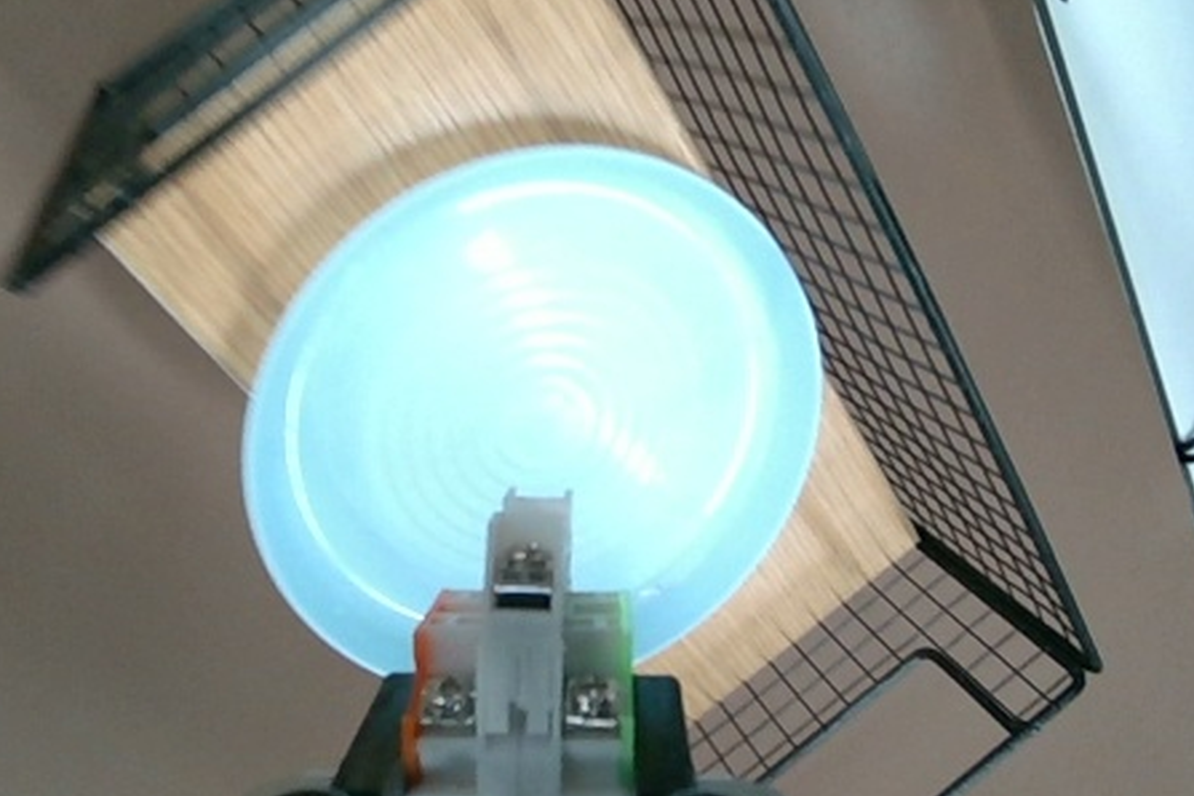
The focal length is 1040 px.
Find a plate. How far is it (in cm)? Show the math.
Location: (564, 316)
Endpoints: (246, 421), (819, 391)
Size in the image = √((819 − 246)² + (421 − 391)²) = 574 px
Physical size ≈ 18.1 cm
Distance from the camera = focal length × physical size ÷ size in the image = 1040 × 18.1 ÷ 574 = 32.8 cm
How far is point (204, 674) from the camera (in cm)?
50.6
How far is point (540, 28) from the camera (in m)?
0.290
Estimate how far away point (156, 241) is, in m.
0.276
